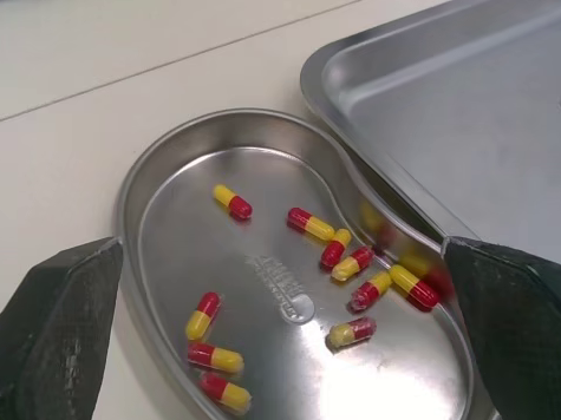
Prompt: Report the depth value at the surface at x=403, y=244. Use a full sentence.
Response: From the viewpoint of this photo, the surface at x=403, y=244 is 195 mm away.

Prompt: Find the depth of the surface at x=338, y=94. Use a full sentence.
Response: The surface at x=338, y=94 has a depth from the camera of 254 mm.

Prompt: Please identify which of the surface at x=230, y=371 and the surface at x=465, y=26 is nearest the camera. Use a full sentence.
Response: Of the surface at x=230, y=371 and the surface at x=465, y=26, nearest the camera position is the surface at x=230, y=371.

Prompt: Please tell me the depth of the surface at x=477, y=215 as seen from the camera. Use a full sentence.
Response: Measured from the camera, the surface at x=477, y=215 is 223 mm away.

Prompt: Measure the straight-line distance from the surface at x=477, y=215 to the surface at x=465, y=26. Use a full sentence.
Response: A string stretched from the surface at x=477, y=215 to the surface at x=465, y=26 would measure 150 mm.

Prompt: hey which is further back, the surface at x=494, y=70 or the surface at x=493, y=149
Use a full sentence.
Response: Of the surface at x=494, y=70 and the surface at x=493, y=149, the one sitting further away is the surface at x=494, y=70.

